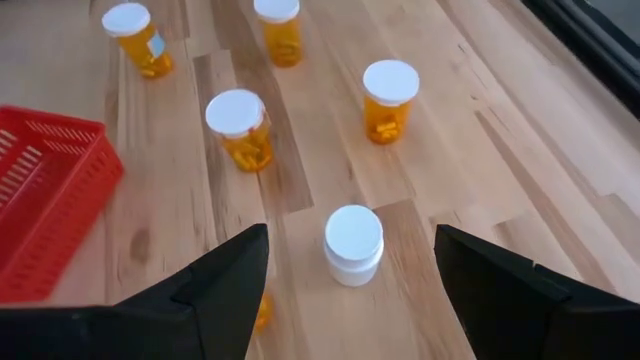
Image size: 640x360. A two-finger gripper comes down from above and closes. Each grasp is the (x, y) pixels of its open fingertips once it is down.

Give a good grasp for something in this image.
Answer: [[311, 245], [394, 251]]

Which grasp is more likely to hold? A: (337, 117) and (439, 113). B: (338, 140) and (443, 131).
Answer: A

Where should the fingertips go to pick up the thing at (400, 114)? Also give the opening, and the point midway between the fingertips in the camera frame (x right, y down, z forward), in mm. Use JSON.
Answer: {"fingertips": [[350, 99], [424, 109]], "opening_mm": 66, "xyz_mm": [54, -67, 287]}

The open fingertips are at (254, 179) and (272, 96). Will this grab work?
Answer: Yes

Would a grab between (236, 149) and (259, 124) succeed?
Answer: No

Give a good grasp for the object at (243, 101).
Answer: [[208, 148], [280, 118]]

